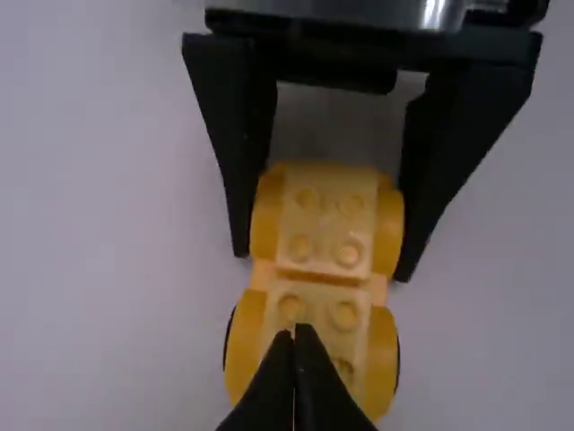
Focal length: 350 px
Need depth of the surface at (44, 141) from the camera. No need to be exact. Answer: 17cm
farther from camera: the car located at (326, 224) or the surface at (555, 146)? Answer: the surface at (555, 146)
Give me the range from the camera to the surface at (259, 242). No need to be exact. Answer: 12cm
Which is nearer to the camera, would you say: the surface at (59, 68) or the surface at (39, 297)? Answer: the surface at (39, 297)
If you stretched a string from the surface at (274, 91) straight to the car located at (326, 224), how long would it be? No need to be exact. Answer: 7cm
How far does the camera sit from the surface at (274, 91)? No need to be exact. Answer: 15cm
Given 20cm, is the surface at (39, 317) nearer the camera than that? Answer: yes
